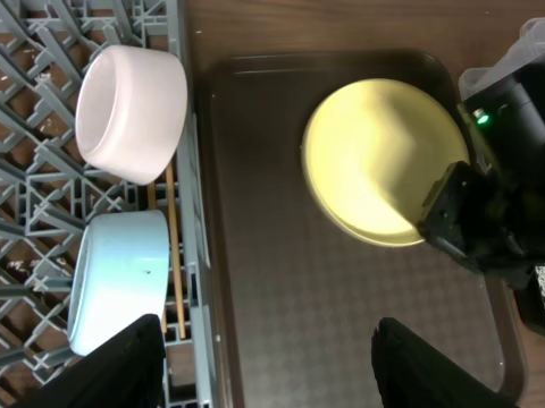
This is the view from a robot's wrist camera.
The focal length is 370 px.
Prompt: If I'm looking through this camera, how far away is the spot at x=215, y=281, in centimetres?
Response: Around 35.4 cm.

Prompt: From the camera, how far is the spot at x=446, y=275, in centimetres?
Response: Looks like 39.3 cm.

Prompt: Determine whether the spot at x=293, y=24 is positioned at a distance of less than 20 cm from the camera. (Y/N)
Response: N

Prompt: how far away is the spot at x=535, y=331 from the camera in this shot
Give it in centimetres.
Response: Around 38.7 cm.

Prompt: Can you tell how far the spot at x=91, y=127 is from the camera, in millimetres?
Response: Roughly 288 mm from the viewpoint.

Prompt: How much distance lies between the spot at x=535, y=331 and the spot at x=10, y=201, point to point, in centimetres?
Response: Roughly 54.5 cm.

